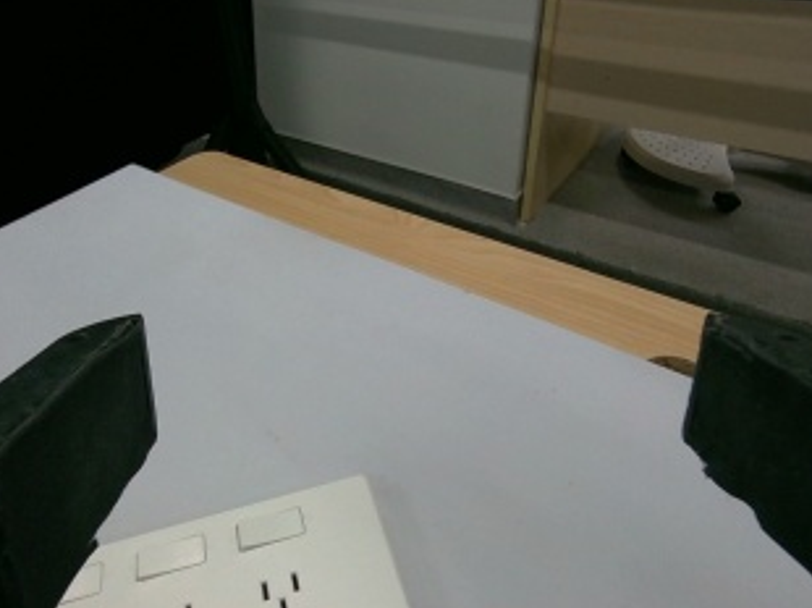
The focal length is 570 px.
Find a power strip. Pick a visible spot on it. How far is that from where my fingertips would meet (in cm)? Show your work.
Where the fingertips would meet: at (413, 329), depth ≈ 11.2 cm
Power strip: at (289, 551), depth ≈ 24.6 cm
Forward = object depth − fingertip depth = 24.6 − 11.2 = 13.4 cm
Right of the fingertips ≈ -4.3 cm
Down from the fingertips ≈ 10.4 cm
Distance = √(forward² + right² + down²) = √(13.4² + (-4.3)² + 10.4²) = 17.5 cm
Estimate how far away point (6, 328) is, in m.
0.411
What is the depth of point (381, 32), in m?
1.494
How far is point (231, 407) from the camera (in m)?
0.341
